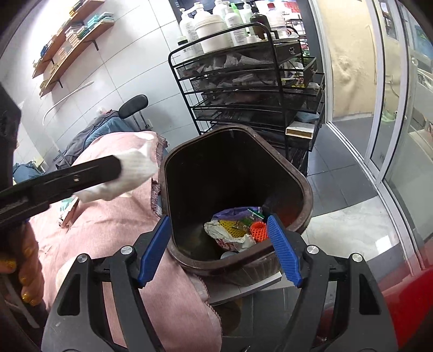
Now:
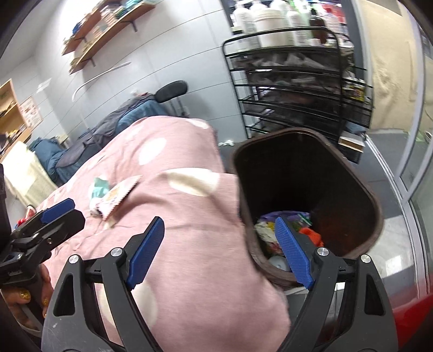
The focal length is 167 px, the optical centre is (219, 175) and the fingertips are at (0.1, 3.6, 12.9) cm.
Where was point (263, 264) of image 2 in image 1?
[174, 253]
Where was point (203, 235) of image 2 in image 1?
[121, 227]
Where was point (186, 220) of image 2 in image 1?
[109, 216]
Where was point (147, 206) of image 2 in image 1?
[88, 209]
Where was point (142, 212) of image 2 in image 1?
[85, 215]
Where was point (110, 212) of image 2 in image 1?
[65, 216]
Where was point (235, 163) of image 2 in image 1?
[166, 167]
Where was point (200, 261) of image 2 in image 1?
[115, 247]
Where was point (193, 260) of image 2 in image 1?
[110, 245]
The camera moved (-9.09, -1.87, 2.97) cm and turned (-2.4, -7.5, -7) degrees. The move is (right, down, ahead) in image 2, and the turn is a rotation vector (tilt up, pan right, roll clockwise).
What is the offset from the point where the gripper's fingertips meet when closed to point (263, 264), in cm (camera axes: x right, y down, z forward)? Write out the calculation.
In image 1: (174, 253)
Lens distortion: too large to triangulate
Depth ≈ 16.4 cm
Right of the camera ≈ 5.0 cm
Down from the camera ≈ 10.2 cm
From the fingertips = (right, down, depth) - fingertips = (5.0, 10.2, 16.4) - (0.1, 3.6, 12.9) = (4.9, 6.6, 3.5) cm
Between the fingers? no
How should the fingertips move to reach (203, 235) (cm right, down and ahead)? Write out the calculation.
In image 1: (121, 227)
Lens distortion: too large to triangulate
Depth ≈ 16.6 cm
Right of the camera ≈ -1.7 cm
Down from the camera ≈ 6.3 cm
From the fingertips = (right, down, depth) - fingertips = (-1.7, 6.3, 16.6) - (0.1, 3.6, 12.9) = (-1.8, 2.7, 3.7) cm
Between the fingers? no
